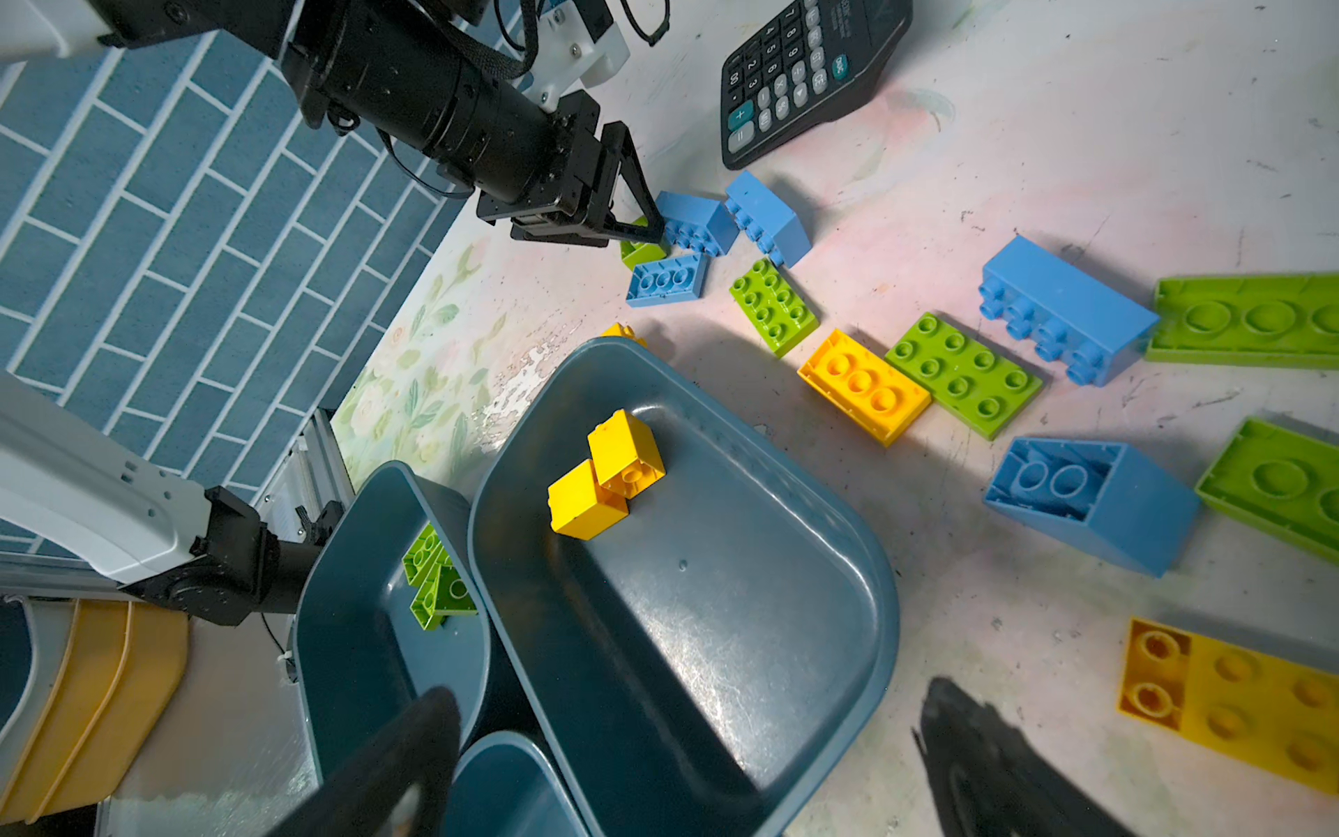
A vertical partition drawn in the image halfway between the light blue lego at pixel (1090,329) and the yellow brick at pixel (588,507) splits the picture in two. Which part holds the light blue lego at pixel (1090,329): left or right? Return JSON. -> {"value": "right"}
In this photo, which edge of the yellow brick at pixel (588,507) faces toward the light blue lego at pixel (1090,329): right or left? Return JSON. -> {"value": "right"}
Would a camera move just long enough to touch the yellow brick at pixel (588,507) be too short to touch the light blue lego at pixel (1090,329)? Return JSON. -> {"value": "no"}
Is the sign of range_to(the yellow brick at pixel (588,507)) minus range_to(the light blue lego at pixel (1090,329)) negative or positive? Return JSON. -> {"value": "positive"}
